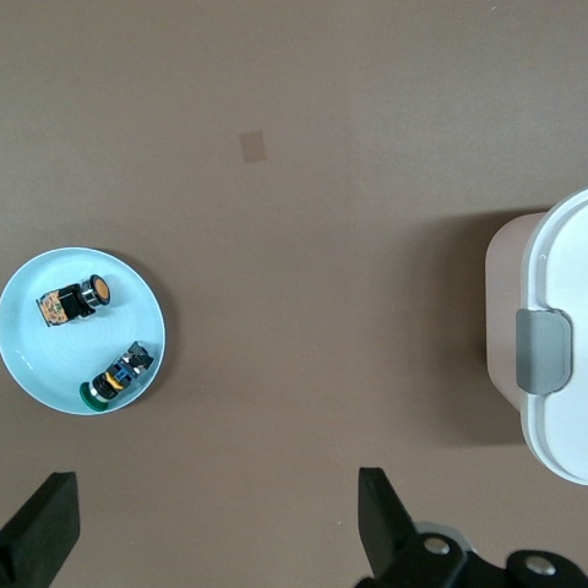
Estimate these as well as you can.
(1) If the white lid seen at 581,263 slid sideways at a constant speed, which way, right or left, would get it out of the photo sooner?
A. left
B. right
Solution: B
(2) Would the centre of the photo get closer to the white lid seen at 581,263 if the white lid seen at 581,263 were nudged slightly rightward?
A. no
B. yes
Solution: A
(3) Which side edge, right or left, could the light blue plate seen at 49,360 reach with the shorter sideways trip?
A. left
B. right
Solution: A
